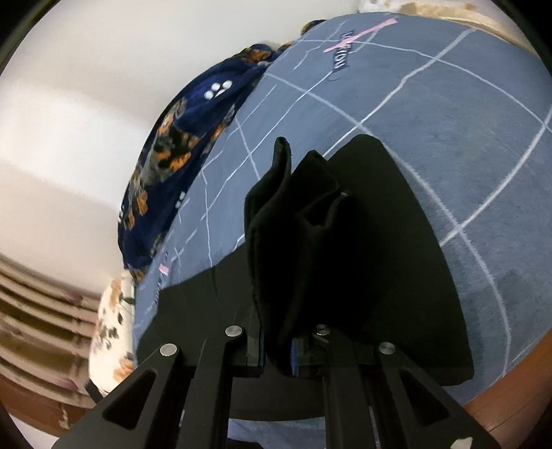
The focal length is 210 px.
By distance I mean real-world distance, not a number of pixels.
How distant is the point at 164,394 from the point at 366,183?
0.525 ft

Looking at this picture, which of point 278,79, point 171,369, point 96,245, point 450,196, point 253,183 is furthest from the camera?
point 96,245

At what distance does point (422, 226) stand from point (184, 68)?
650 millimetres

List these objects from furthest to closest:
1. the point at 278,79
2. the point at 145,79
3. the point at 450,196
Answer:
the point at 145,79, the point at 278,79, the point at 450,196

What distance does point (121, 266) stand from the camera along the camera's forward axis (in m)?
0.86

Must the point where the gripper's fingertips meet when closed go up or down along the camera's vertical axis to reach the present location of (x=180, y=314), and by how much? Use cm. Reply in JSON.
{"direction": "down", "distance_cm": 8.7}

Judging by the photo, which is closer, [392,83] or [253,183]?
[392,83]

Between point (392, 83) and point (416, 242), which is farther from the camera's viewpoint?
point (392, 83)

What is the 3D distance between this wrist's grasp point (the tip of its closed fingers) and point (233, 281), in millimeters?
104

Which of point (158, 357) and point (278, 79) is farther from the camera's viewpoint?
point (278, 79)

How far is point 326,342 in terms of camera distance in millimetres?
74

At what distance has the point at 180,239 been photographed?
0.42m

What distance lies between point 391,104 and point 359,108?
0.04 metres

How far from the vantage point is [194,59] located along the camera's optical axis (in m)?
0.41

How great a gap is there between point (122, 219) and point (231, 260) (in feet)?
2.17

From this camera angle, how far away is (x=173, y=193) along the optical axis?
1.585 ft

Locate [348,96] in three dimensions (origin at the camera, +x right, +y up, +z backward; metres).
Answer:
(0.078, 0.147, -0.183)

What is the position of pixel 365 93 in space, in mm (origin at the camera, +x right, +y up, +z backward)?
(91, 142, -165)

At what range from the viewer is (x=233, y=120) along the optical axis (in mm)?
421

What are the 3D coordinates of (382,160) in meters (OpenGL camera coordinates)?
(0.078, 0.054, -0.133)

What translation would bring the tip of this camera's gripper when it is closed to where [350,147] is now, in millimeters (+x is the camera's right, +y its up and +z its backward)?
(61, 108, -27)

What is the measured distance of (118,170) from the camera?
0.56 meters

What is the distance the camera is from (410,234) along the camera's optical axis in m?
0.11

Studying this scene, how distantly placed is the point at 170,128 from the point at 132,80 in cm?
24.9

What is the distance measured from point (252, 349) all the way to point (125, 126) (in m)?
0.71

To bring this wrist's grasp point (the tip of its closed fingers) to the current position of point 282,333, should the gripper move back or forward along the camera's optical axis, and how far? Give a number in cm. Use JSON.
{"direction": "back", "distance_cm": 4.5}

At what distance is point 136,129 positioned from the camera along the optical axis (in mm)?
494
